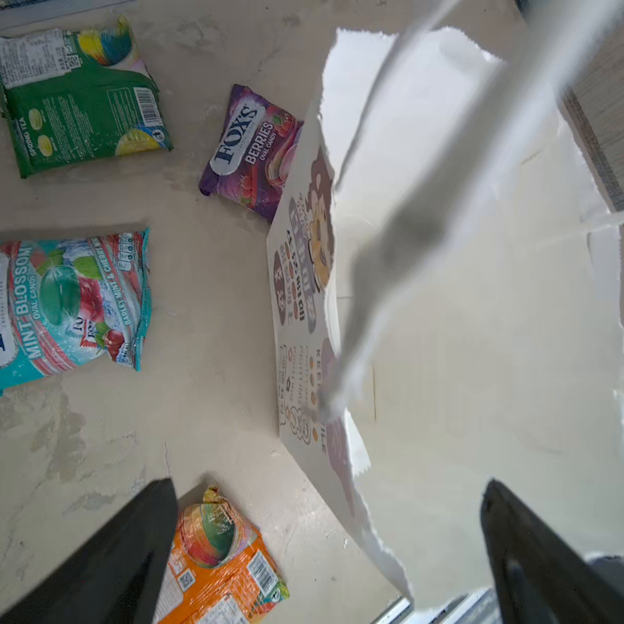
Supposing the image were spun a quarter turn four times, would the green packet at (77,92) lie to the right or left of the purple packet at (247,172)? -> left
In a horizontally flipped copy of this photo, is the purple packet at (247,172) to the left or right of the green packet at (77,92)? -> left
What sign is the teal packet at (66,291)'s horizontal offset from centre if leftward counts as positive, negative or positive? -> positive
